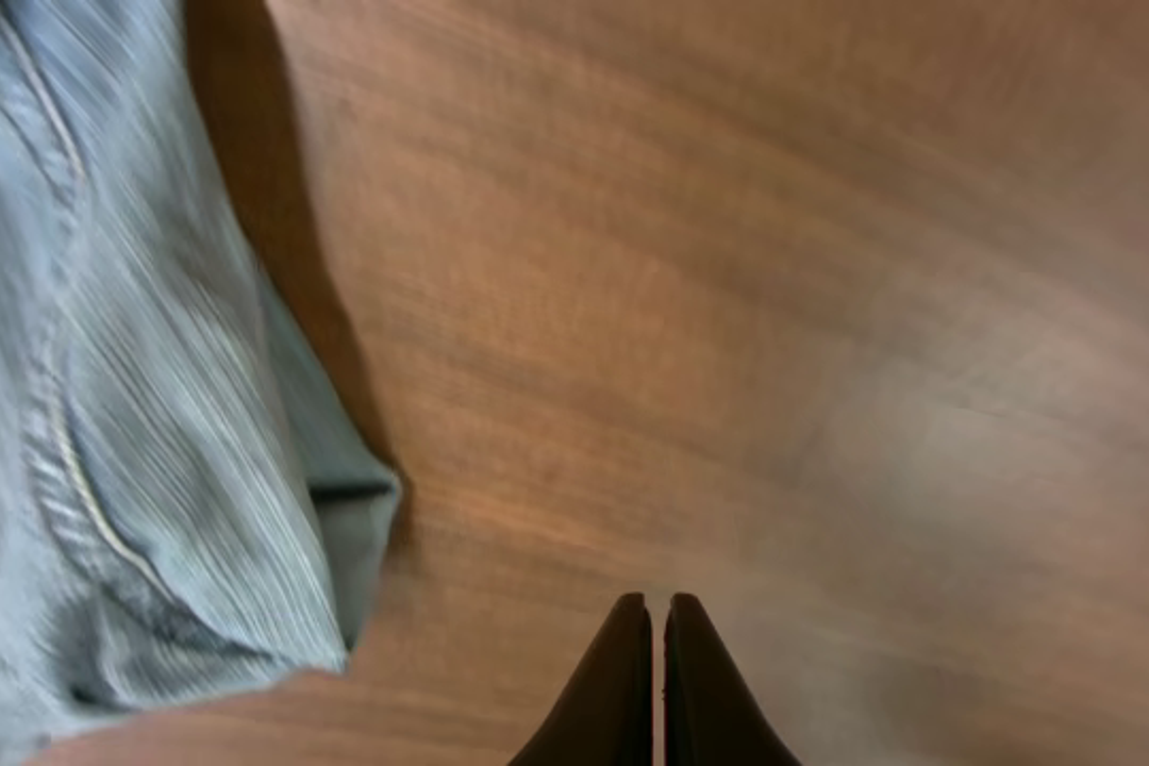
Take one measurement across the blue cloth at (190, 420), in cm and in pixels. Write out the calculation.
Physical size: about 14.3 cm
Edges: (190, 90), (190, 701)
Size in pixels = 701 - 90 = 611 px
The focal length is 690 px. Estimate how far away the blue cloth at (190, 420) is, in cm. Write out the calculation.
Depth = focal length * physical size / size in pixels = 690 * 14.3 / 611 = 16.1 cm
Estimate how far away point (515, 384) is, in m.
0.20
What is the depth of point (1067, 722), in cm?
31.9
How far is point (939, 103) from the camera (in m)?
0.20
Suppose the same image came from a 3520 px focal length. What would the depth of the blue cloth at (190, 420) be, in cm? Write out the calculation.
Depth = focal length * physical size / size in pixels = 3520 * 14.3 / 611 = 82.4 cm
